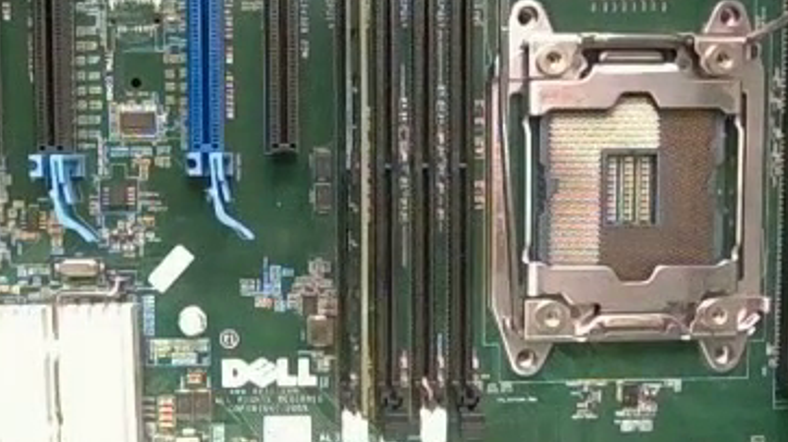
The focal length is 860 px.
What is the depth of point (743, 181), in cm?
23.5
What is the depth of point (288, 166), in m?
0.23
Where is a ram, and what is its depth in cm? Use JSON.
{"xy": [366, 142], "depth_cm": 23.2}
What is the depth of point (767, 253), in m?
0.24
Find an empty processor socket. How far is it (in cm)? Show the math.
Position in the image: (632, 183)
Edges: (624, 36), (630, 341)
Apparent size = sqrt((630 - 624)^2 + (341 - 36)^2) = 305 px
Real size ≈ 8.3 cm
Distance from the camera = focal length * real size / apparent size = 860 * 8.3 / 305 = 23.4 cm
